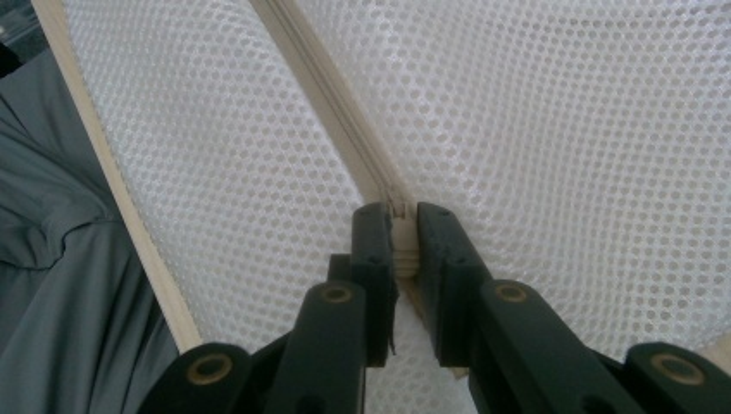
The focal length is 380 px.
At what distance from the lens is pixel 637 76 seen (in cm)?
13.1

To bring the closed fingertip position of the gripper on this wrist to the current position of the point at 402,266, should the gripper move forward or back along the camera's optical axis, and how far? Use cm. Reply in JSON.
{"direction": "back", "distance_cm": 2.0}

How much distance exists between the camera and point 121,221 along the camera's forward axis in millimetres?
228

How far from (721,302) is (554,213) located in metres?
0.05

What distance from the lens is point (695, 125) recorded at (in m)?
0.12

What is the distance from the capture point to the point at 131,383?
20.3cm

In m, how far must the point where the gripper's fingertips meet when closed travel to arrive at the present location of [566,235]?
0.05

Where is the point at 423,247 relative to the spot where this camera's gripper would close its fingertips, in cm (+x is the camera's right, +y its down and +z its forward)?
(0.5, 0.3, -2.4)

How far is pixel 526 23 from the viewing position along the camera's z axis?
137mm

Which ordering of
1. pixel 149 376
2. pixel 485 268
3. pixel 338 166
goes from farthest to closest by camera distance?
pixel 149 376 > pixel 338 166 > pixel 485 268

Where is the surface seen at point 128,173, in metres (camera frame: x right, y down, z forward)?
(-0.088, -0.012, 0.138)

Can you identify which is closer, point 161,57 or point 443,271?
point 443,271

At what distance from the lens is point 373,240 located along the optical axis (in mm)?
82

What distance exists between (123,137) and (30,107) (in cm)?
19.0

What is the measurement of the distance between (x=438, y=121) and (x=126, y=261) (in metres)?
0.21

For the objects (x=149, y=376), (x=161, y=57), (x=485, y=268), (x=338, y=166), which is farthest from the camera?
(x=149, y=376)

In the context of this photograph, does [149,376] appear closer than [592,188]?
No

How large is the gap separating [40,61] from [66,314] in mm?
193

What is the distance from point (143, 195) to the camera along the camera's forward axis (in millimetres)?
137

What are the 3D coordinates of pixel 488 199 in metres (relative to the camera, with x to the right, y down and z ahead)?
(0.035, -0.002, 0.106)

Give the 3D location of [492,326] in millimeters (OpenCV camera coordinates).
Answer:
(21, 20, 63)

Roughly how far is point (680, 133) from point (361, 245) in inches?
4.68

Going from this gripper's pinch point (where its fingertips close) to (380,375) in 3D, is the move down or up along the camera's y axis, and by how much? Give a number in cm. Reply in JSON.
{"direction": "down", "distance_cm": 3.4}

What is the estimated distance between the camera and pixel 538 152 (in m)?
0.12

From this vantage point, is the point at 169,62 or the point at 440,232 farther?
the point at 169,62

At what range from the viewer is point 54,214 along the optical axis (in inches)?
8.72

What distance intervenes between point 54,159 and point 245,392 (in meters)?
0.28
